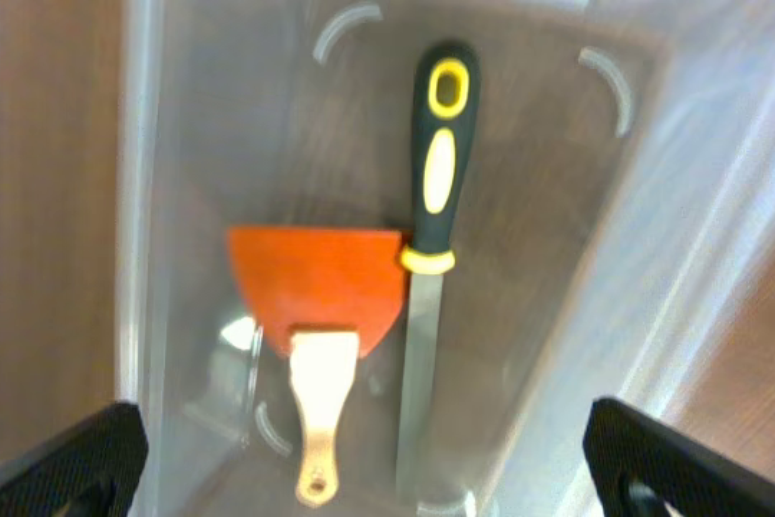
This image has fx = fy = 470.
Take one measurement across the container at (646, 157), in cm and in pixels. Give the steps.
Real size ≈ 36.0 cm
Edge pixels: (121, 257), (762, 257)
Size in pixels = 762 − 121 = 641 px
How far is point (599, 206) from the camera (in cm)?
21.1
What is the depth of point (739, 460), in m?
0.226
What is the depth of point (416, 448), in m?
0.286
